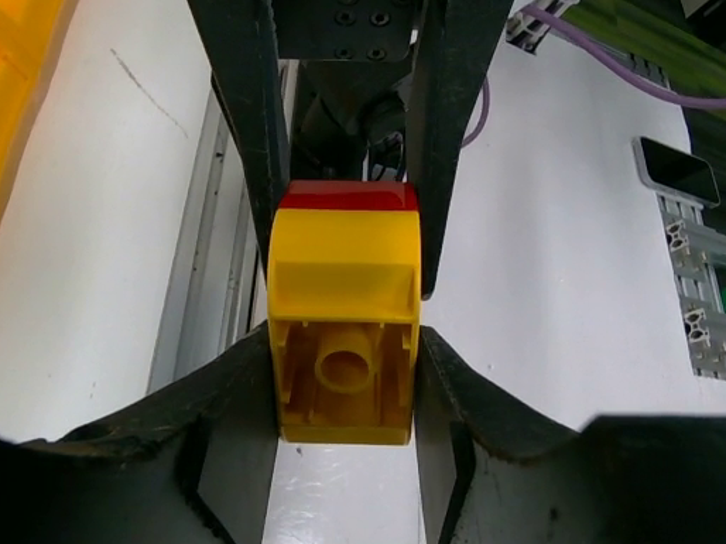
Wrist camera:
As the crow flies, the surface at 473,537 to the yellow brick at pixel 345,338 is 6.2 cm.
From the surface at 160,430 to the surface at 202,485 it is 1.2 cm.
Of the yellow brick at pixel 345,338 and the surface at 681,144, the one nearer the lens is the yellow brick at pixel 345,338.
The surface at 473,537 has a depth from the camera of 6.5 cm.
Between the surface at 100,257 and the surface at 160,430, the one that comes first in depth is the surface at 160,430.
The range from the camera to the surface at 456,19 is 11.5 cm.
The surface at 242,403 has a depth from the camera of 10.5 cm.
